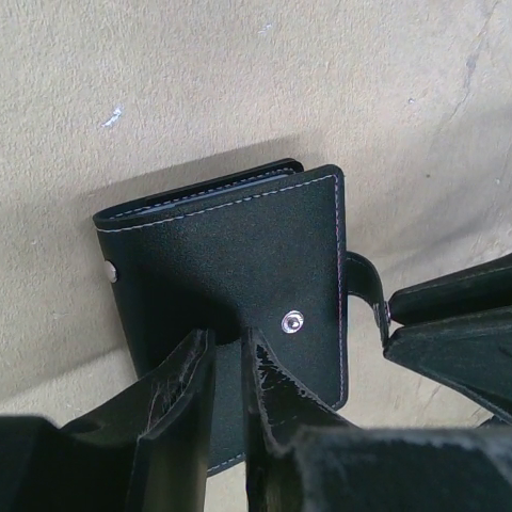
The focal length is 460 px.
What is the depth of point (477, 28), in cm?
18.6
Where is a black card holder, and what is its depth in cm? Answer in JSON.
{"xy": [223, 248], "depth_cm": 14.1}
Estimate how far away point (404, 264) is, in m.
0.213
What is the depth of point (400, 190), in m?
0.195
